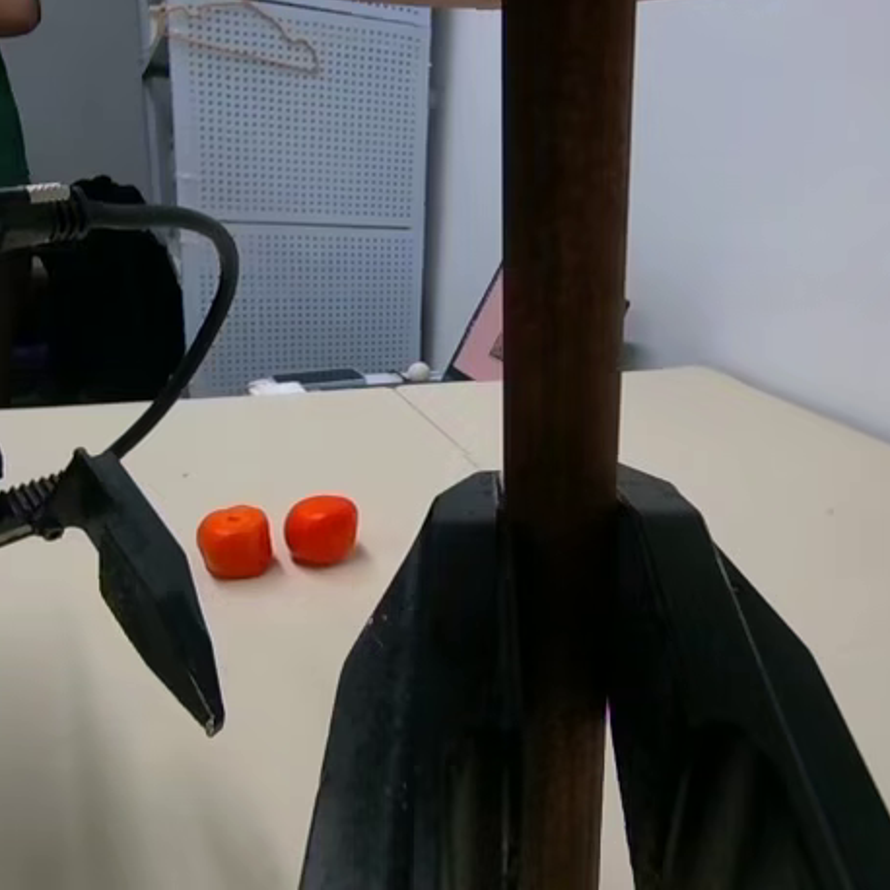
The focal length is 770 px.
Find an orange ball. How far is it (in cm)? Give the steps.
Pixel: (323, 525)
Edge pixels: (286, 530), (356, 530)
Size in the image = 356 - 286 = 70 px
Real size ≈ 3.7 cm
Distance from the camera = focal length · real size / size in the image = 770 · 3.7 / 70 = 40.7 cm
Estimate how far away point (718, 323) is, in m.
0.871
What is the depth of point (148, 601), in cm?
15.5
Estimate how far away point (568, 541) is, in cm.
7.9
